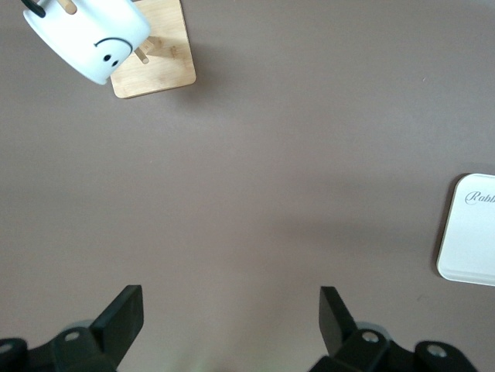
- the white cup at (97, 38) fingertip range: 29.0 cm.
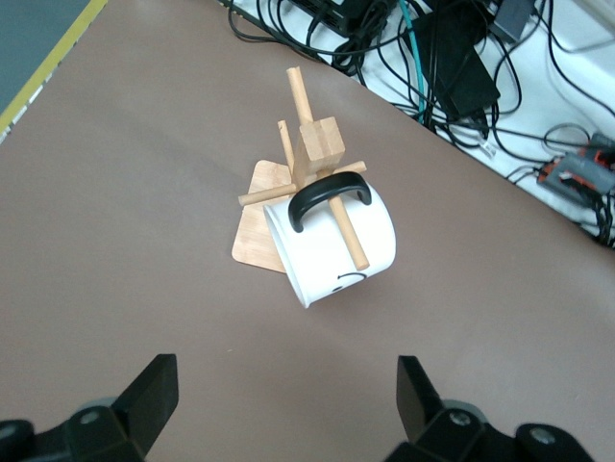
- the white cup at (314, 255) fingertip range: 12.6 cm.
